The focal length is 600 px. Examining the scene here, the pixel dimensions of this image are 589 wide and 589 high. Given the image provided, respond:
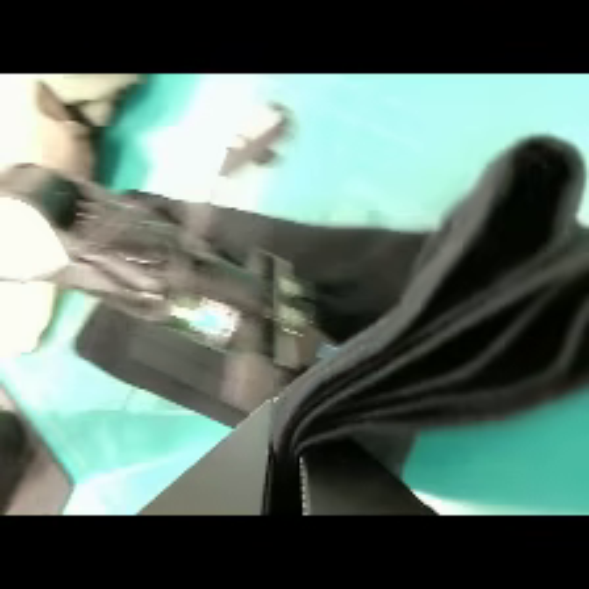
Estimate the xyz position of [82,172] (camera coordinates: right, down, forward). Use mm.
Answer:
(-195, -175, 679)

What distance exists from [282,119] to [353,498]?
1.557ft

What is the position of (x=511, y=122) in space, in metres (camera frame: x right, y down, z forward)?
(0.170, -0.136, 0.402)

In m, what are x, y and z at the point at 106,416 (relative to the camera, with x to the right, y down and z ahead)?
(-0.160, 0.096, 0.645)

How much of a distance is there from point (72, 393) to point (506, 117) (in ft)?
1.703

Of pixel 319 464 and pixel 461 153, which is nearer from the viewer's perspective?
pixel 319 464

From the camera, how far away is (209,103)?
59.4 cm

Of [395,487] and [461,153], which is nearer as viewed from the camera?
[395,487]

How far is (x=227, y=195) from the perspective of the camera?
56.0 centimetres

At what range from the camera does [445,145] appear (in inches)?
16.90

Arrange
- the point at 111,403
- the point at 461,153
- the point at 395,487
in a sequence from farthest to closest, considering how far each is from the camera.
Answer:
the point at 111,403 → the point at 461,153 → the point at 395,487

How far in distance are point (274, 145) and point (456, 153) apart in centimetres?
16.9

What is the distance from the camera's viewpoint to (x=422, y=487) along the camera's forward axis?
0.412 meters

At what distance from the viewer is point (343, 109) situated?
491 mm

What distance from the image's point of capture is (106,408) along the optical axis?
25.43 inches

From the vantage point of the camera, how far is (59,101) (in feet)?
2.240

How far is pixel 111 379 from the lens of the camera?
643mm

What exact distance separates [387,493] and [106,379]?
0.573 m

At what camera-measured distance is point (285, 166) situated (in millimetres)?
521

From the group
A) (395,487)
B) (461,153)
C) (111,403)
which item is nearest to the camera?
(395,487)

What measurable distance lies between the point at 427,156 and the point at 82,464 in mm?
474

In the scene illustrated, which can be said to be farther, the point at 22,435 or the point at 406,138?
the point at 22,435

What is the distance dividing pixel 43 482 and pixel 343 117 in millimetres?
522
